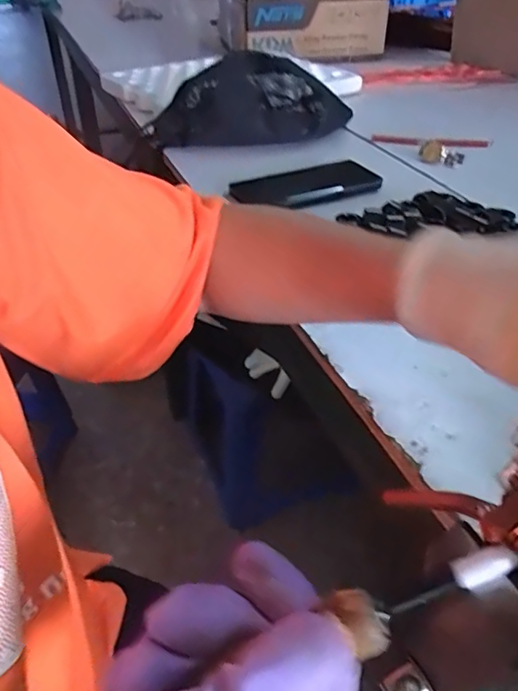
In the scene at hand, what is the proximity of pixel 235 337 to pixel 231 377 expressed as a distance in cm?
12.9

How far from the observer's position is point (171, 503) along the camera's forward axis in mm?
1151

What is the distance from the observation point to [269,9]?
1126 millimetres

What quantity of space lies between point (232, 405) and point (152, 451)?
1.065 feet

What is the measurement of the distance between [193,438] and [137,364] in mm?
938

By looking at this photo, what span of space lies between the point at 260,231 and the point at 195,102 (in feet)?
1.531

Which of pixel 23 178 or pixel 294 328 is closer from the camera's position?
pixel 23 178

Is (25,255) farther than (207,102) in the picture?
No

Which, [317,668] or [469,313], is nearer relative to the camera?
[317,668]

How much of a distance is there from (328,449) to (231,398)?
0.223 m

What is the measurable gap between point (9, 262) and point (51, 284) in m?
0.024

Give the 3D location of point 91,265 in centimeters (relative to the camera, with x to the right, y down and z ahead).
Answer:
(-8.5, -4.0, 27.3)

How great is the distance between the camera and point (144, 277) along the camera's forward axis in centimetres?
29.7

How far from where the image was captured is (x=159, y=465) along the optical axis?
1198 millimetres

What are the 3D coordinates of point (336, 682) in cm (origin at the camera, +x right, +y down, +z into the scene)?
(2.4, 10.6, 17.0)

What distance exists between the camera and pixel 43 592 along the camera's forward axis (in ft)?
0.878

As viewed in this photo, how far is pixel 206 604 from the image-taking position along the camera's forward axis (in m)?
0.199

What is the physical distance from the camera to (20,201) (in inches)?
9.42

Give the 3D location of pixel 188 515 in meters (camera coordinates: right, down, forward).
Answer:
(-0.149, 0.358, 1.141)

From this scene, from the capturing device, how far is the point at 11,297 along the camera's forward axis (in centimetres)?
26.5

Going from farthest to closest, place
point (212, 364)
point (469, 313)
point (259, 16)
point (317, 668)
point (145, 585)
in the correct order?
point (259, 16), point (212, 364), point (145, 585), point (469, 313), point (317, 668)

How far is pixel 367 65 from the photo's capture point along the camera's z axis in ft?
3.850

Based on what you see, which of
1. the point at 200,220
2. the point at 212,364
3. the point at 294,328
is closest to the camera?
the point at 200,220
